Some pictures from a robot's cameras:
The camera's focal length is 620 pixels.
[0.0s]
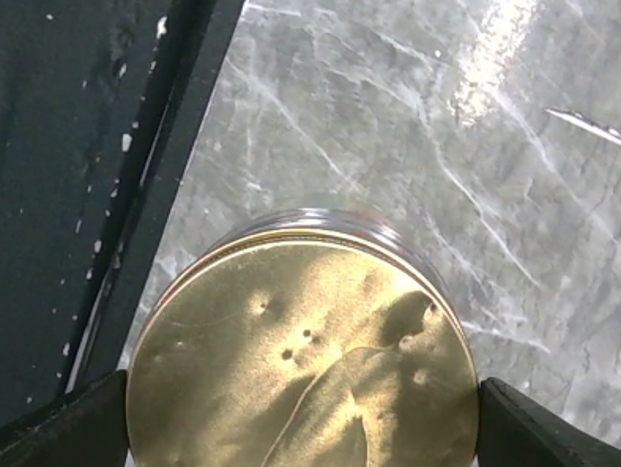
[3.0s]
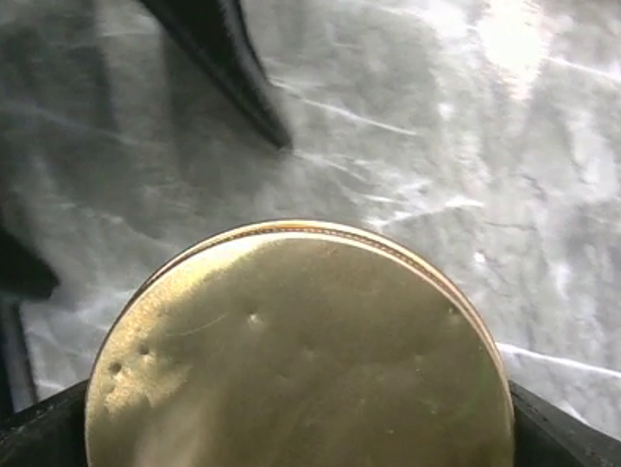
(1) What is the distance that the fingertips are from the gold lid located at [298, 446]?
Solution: Around 3.7 centimetres.
